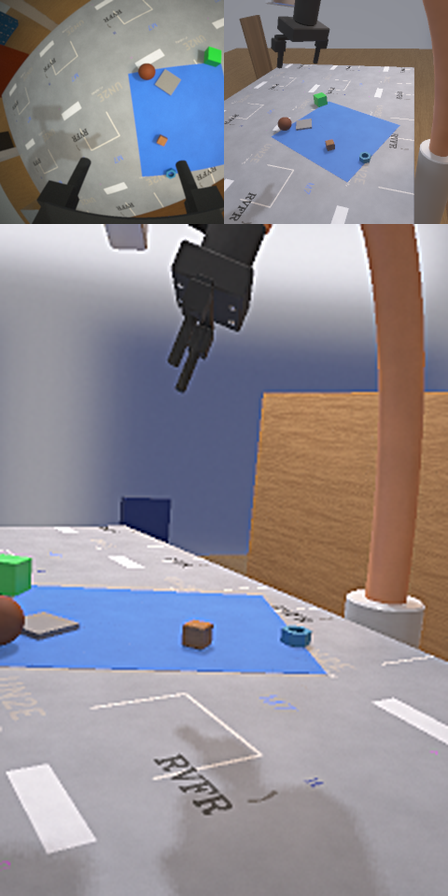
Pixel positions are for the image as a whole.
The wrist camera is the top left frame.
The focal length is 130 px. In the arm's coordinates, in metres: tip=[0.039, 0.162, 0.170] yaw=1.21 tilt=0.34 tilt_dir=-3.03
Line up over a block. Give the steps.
Block: at (162, 140)
Going straight down, the gripper lands at: (149, 126)
Error right in the picture ≈ 0.035 m
Error up in the picture ≈ -0.031 m
Picture right, in the arm's axes = (cos(yaw), sin(yaw)) = (cos(1.21), sin(1.21)) = (0.353, 0.936)
Picture up, in the arm's axes = (-sin(yaw), cos(yaw)) = (-0.936, 0.353)
Move = error right * picture right + error up * picture up = 0.035 * (0.353, 0.936) + (-0.031) * (-0.936, 0.353) = (0.041, 0.022) m
Target = tip + move = (0.039, 0.162) + (0.041, 0.022) = (0.080, 0.184) m
Distance to move = sqrt(0.041^2 + 0.022^2) = 0.047 m
Lined up before the move (within 0.02 m)? 0.047 >= 0.02, so no
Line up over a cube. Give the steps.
Cube: at (212, 57)
Going straight down, the gripper lands at: (149, 126)
Error right in the picture ≈ 0.160 m
Error up in the picture ≈ 0.178 m
Picture right, in the arm's axes = (cos(yaw), sin(yaw)) = (cos(1.21), sin(1.21)) = (0.353, 0.936)
Picture up, in the arm's axes = (-sin(yaw), cos(yaw)) = (-0.936, 0.353)
Move = error right * picture right + error up * picture up = 0.160 * (0.353, 0.936) + 0.178 * (-0.936, 0.353) = (-0.110, 0.213) m
Target = tip + move = (0.039, 0.162) + (-0.110, 0.213) = (-0.071, 0.375) m
Distance to move = sqrt((-0.110)^2 + 0.213^2) = 0.240 m
Lined up before the move (within 0.02 m)? 0.240 >= 0.02, so no
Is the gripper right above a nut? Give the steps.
Nut: at (172, 175)
Going straight down, the gripper lands at: (149, 126)
Error right in the picture ≈ 0.073 m
Error up in the picture ≈ -0.136 m
Picture right, in the arm's axes = (cos(yaw), sin(yaw)) = (cos(1.21), sin(1.21)) = (0.353, 0.936)
Picture up, in the arm's axes = (-sin(yaw), cos(yaw)) = (-0.936, 0.353)
Move = error right * picture right + error up * picture up = 0.073 * (0.353, 0.936) + (-0.136) * (-0.936, 0.353) = (0.153, 0.020) m
Target = tip + move = (0.039, 0.162) + (0.153, 0.020) = (0.192, 0.182) m
Distance to move = sqrt(0.153^2 + 0.020^2) = 0.154 m
Lined up (within 0.02 m)? 0.154 >= 0.02, so no
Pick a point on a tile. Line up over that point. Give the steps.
Tile: at (168, 82)
Going straight down, the gripper lands at: (149, 126)
Error right in the picture ≈ 0.047 m
Error up in the picture ≈ 0.113 m
Picture right, in the arm's axes = (cos(yaw), sin(yaw)) = (cos(1.21), sin(1.21)) = (0.353, 0.936)
Picture up, in the arm's axes = (-sin(yaw), cos(yaw)) = (-0.936, 0.353)
Move = error right * picture right + error up * picture up = 0.047 * (0.353, 0.936) + 0.113 * (-0.936, 0.353) = (-0.089, 0.084) m
Target = tip + move = (0.039, 0.162) + (-0.089, 0.084) = (-0.050, 0.246) m
Distance to move = sqrt((-0.089)^2 + 0.084^2) = 0.122 m
Lined up before the move (within 0.02 m)? 0.122 >= 0.02, so no
